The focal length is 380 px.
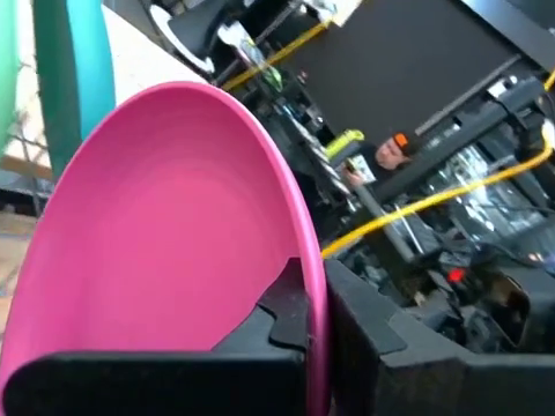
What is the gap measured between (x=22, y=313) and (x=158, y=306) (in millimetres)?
67

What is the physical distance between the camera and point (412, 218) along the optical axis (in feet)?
2.679

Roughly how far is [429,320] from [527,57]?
3.172 meters

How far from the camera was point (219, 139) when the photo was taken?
0.457 ft

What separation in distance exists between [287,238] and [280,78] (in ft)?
7.808

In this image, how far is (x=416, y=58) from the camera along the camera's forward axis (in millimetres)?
3067

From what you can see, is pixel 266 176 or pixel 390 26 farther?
pixel 390 26

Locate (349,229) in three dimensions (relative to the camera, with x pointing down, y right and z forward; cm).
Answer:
(4.7, 16.0, 83.6)

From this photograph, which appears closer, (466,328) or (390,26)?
(466,328)

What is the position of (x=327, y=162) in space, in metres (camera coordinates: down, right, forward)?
(-0.236, 0.259, 1.950)

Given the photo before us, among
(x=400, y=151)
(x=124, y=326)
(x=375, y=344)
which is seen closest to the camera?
(x=375, y=344)

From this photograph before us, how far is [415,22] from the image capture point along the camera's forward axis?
3081mm

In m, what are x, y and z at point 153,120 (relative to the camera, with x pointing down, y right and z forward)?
(-0.036, -0.052, 0.154)

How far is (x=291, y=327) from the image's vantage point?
0.065 metres

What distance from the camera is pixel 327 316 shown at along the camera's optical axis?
0.270ft

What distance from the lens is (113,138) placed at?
16.3 centimetres

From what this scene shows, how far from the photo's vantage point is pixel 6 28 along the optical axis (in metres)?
0.214

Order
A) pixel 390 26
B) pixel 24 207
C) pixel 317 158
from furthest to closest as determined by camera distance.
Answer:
1. pixel 390 26
2. pixel 317 158
3. pixel 24 207

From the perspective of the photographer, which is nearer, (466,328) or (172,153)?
(172,153)

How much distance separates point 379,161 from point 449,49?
4.155ft

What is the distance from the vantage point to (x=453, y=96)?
2954 mm

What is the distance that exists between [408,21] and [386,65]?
0.385m

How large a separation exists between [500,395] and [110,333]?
0.155 metres
